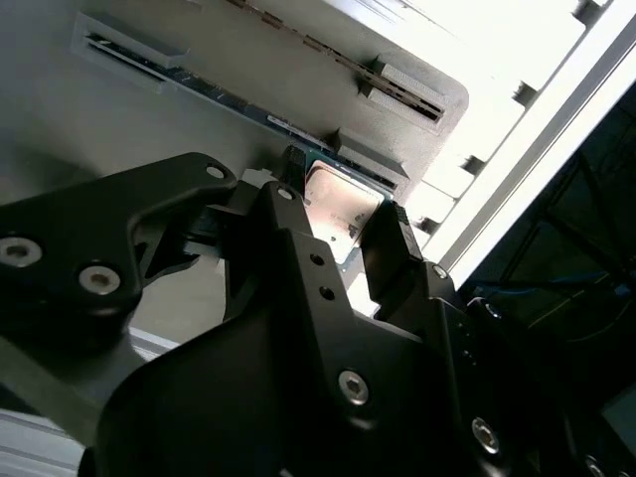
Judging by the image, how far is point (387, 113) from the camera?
0.184 metres

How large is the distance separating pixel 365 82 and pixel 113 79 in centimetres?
11.3

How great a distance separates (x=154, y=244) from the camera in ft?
0.318

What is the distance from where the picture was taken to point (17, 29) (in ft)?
0.543

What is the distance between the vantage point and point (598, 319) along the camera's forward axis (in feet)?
4.303

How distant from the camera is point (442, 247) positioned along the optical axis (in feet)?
0.743

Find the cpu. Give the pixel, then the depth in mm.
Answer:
(342, 202), 152 mm

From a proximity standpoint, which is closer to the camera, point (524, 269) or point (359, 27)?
point (359, 27)

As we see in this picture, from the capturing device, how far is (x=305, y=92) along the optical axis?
179mm

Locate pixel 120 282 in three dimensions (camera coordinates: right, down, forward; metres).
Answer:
(-0.033, 0.008, 0.067)

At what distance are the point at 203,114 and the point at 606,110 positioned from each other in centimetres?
19.4

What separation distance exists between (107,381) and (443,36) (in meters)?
0.183

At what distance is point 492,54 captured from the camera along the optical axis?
179 mm

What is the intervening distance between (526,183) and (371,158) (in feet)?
0.314

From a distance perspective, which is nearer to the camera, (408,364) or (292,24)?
(408,364)

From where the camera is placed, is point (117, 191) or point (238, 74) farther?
point (238, 74)

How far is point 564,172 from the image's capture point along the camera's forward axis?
41.04 inches

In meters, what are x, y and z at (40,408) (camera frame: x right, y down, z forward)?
(-0.043, 0.027, 0.061)
